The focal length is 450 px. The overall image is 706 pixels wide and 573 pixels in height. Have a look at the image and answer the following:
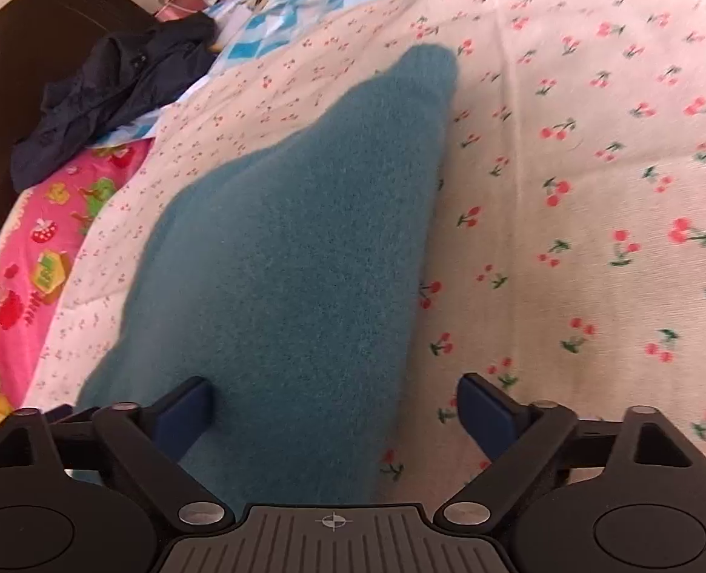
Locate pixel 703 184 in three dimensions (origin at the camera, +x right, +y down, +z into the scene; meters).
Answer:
(0.143, -0.040, 0.140)

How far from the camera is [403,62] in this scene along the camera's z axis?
0.227 m

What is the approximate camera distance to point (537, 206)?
0.188 meters

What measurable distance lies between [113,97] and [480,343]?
30.46 inches

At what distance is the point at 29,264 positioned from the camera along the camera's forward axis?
0.532 m

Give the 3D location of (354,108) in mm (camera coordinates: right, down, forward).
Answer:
(1, -85, 204)

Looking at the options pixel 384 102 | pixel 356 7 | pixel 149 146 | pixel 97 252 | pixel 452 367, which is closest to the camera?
pixel 452 367

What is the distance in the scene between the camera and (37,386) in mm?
463

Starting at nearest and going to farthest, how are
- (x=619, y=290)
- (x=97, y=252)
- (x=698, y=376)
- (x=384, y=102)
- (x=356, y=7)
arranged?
(x=698, y=376) → (x=619, y=290) → (x=384, y=102) → (x=356, y=7) → (x=97, y=252)

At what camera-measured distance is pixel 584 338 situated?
0.482 feet

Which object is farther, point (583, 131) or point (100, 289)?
point (100, 289)

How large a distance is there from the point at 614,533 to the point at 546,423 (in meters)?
0.035

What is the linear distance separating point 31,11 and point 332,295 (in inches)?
54.73

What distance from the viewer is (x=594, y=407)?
133 mm

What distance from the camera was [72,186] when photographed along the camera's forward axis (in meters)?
0.617

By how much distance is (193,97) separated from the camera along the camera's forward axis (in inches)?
24.55

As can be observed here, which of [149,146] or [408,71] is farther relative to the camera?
[149,146]

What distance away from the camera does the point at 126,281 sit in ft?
1.361

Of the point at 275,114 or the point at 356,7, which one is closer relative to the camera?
the point at 275,114

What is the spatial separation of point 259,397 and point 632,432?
0.092m

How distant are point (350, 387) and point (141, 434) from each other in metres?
0.063

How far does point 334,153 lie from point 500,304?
93mm

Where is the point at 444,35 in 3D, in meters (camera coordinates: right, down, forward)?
(0.069, -0.183, 0.290)
